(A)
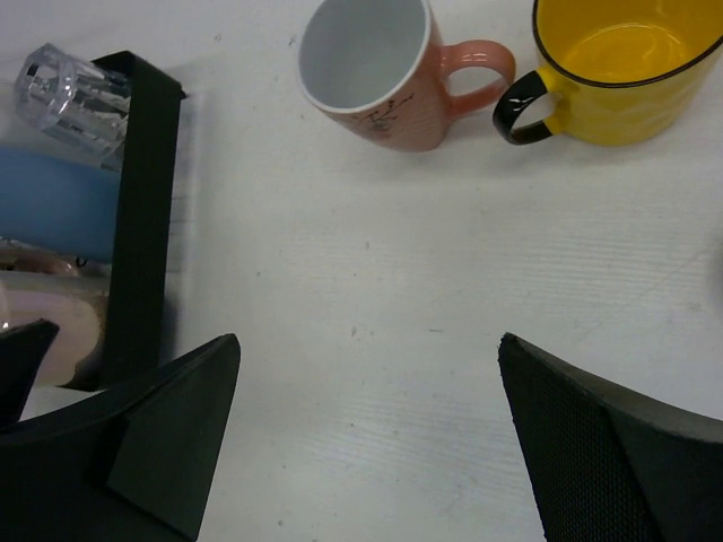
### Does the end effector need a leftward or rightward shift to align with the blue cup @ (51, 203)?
left

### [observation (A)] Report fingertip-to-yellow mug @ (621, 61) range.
24.7 centimeters

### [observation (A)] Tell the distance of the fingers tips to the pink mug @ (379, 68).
18.3 centimeters

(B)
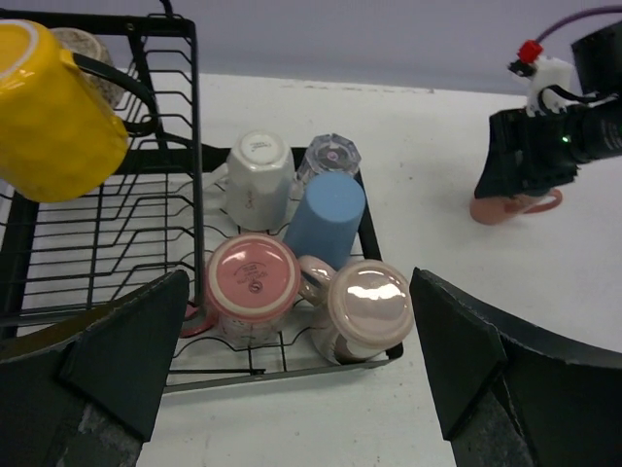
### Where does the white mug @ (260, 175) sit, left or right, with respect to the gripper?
left

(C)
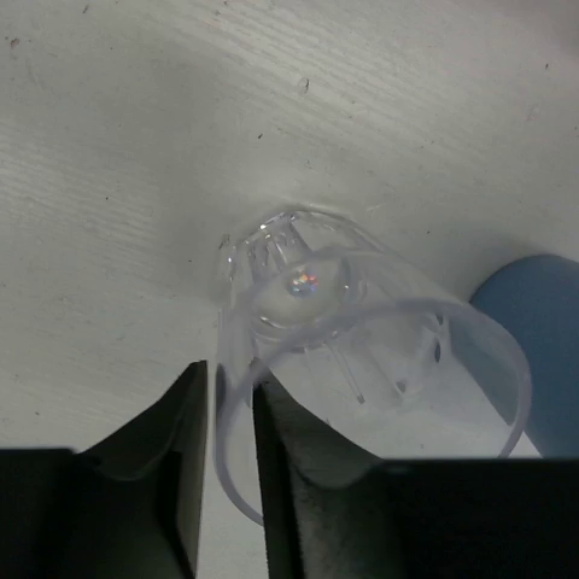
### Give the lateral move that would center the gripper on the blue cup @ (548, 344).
right by 11.0 centimeters

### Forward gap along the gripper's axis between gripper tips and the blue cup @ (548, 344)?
0.9 centimeters

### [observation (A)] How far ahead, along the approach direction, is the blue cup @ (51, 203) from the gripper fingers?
17.1 centimeters

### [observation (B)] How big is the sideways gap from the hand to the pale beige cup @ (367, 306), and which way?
right by 5.4 centimeters

